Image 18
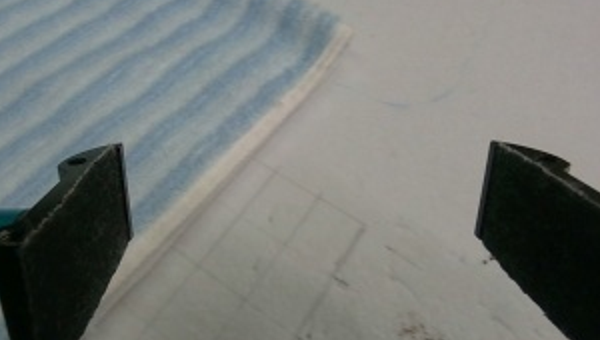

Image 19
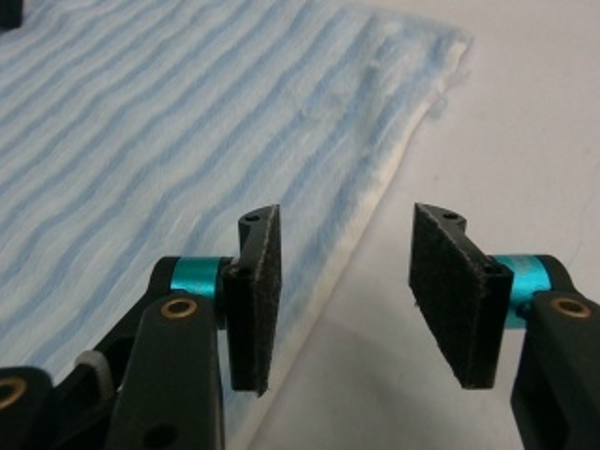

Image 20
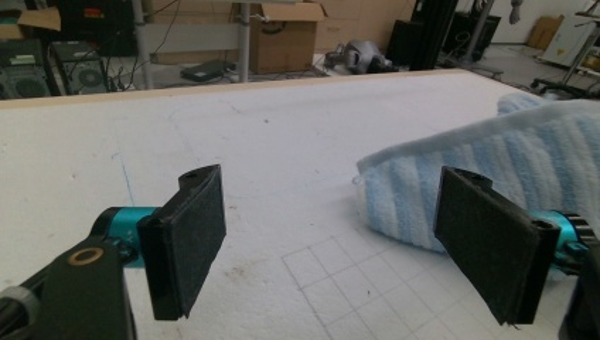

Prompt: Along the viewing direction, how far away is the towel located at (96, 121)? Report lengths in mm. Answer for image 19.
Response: ~188 mm

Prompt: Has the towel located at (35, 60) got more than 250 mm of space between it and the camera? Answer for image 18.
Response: no

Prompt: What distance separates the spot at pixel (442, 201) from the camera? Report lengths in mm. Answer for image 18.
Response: ~175 mm

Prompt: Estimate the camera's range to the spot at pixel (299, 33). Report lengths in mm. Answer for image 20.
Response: ~2359 mm

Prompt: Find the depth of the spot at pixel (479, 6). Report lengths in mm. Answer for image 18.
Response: ~257 mm

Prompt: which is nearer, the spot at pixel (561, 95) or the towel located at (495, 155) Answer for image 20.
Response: the towel located at (495, 155)

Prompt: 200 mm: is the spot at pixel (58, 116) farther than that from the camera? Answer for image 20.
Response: yes

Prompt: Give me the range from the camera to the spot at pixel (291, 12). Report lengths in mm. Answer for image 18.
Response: ~225 mm

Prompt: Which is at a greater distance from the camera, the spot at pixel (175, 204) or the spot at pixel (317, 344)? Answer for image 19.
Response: the spot at pixel (175, 204)

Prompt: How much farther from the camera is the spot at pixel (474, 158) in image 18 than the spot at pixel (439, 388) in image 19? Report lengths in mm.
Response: 79 mm

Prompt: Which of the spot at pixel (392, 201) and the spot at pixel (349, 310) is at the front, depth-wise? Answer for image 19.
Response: the spot at pixel (349, 310)

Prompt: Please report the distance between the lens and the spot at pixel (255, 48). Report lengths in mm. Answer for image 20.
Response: ~2313 mm

